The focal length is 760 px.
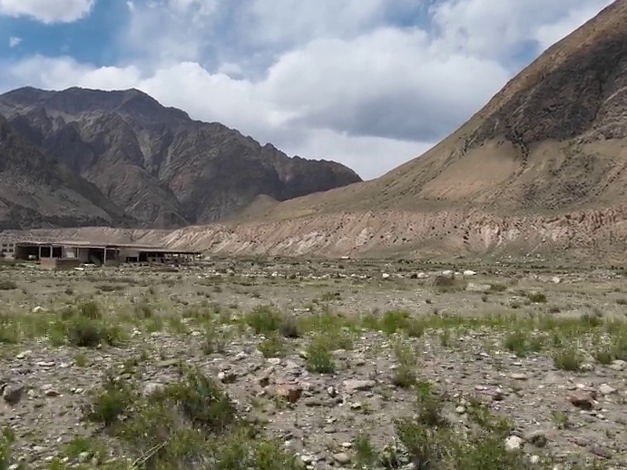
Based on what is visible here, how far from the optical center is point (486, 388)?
11822 mm

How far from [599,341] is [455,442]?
7237 mm

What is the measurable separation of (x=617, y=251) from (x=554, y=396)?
71938mm

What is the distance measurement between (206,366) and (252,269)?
156 feet

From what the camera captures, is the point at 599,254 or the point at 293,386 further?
the point at 599,254

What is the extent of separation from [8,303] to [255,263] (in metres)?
49.0

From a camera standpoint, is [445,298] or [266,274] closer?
[445,298]

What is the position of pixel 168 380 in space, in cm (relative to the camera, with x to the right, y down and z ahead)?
(-222, 222, 1163)

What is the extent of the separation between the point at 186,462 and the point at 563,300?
2386cm

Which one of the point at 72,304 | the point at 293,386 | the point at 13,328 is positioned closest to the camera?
the point at 293,386

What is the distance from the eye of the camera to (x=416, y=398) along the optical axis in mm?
11356

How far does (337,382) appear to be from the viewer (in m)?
11.9

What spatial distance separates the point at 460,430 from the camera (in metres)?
10.4

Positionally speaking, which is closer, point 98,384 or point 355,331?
point 98,384

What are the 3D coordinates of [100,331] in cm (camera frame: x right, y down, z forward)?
(-407, 185, 1451)

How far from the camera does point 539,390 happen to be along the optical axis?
1196cm

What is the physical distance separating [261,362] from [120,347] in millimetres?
3045

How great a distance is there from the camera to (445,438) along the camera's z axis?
9.56 metres

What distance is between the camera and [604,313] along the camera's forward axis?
2424cm

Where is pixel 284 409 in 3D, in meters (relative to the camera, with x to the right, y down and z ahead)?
(-0.42, 2.49, 10.92)

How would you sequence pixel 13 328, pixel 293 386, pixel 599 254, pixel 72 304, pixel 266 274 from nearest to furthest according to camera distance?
pixel 293 386, pixel 13 328, pixel 72 304, pixel 266 274, pixel 599 254

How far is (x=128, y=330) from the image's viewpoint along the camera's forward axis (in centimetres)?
1578

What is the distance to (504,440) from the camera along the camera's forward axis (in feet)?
32.7
